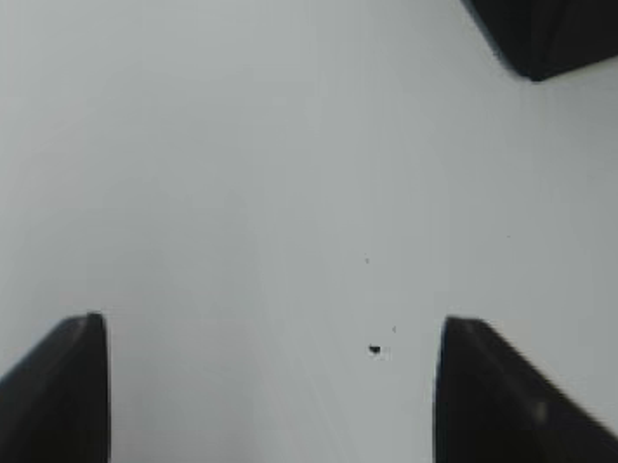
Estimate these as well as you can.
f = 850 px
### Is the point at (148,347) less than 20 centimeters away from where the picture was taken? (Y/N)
N.

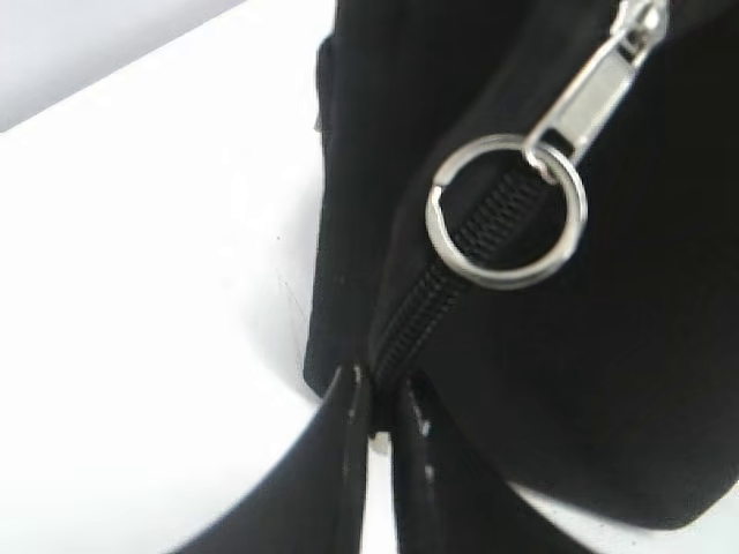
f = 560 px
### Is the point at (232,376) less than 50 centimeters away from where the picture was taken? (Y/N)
Y.

